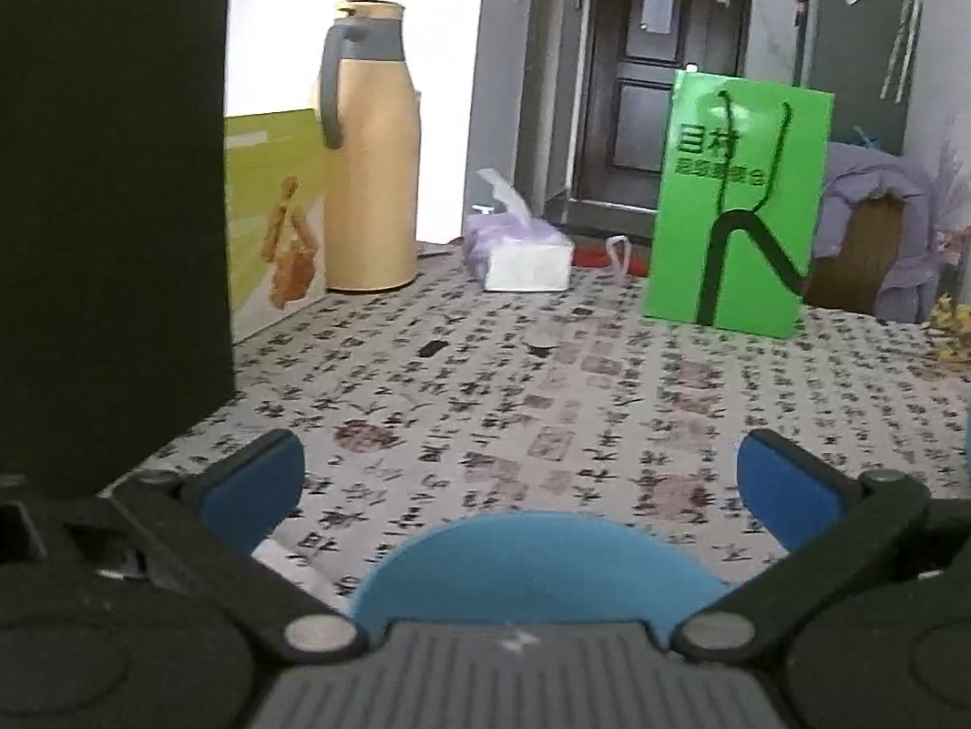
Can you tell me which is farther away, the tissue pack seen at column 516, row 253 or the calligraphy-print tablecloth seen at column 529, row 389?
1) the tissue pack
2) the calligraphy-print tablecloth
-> 1
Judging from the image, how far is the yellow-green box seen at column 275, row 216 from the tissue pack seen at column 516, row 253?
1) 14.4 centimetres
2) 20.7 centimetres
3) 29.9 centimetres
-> 3
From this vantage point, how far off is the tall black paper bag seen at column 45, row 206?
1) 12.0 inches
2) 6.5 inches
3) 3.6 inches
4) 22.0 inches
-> 1
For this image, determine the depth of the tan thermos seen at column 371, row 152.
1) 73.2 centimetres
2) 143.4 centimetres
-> 1
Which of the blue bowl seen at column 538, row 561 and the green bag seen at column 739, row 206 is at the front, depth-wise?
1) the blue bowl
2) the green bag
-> 1
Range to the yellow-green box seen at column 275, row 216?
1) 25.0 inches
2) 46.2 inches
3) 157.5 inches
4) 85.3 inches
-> 1
